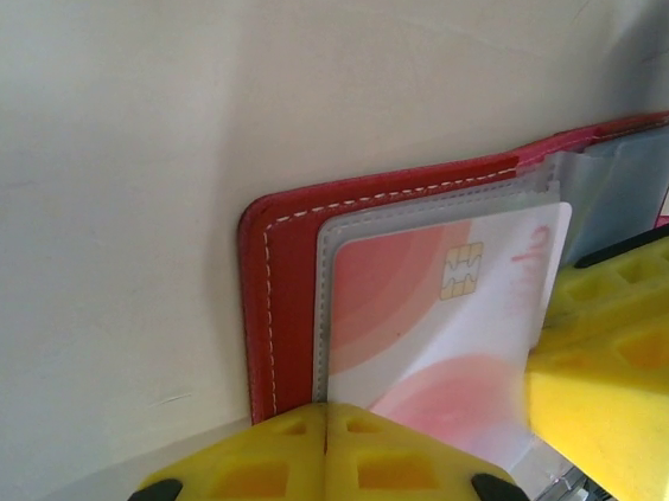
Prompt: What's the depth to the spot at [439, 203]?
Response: Maybe 0.09 m.

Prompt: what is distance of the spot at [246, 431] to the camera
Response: That's 0.08 m.

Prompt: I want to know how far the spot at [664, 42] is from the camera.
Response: 0.13 m or so.

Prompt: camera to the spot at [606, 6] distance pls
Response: Approximately 0.10 m.

